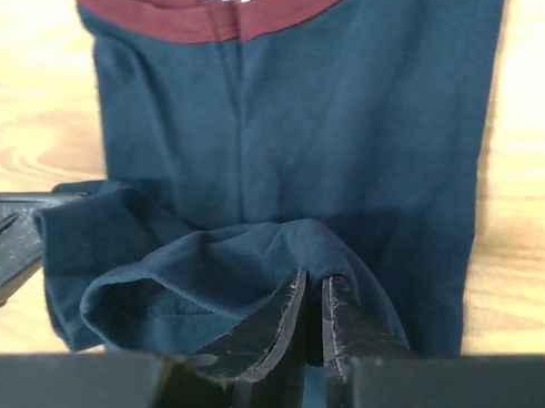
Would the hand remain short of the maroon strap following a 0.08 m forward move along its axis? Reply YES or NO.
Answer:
YES
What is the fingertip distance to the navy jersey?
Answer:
0.109 m
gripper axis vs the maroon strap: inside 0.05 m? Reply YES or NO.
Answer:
NO
